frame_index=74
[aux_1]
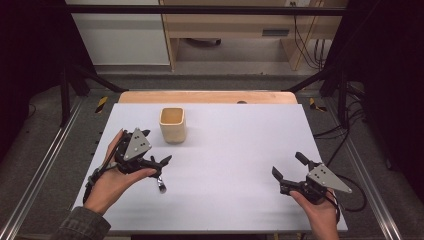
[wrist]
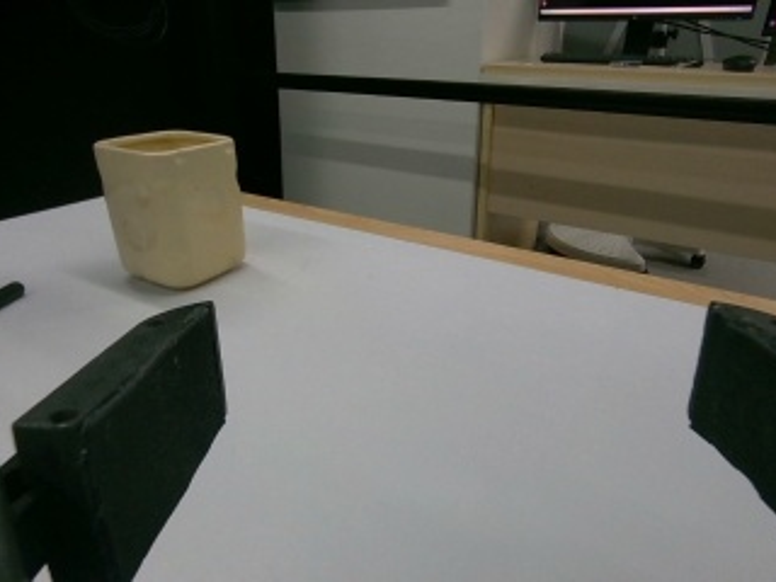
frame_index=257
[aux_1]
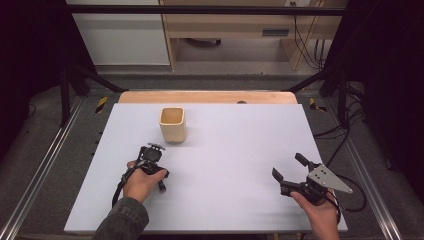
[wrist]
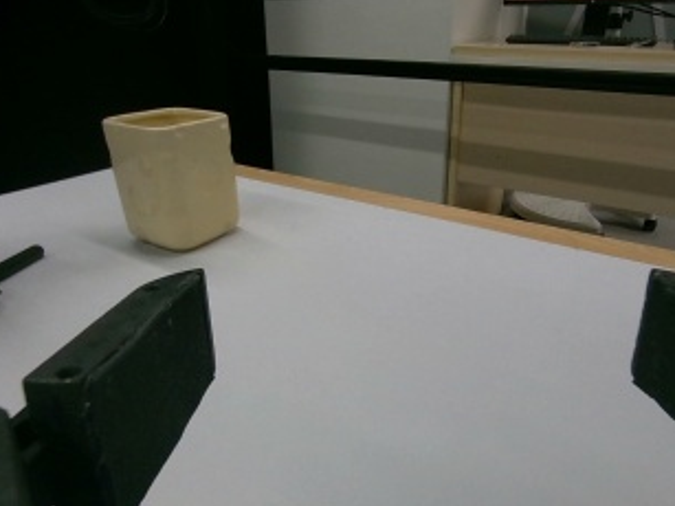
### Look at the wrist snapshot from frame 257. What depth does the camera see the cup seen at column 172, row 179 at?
38.5 cm.

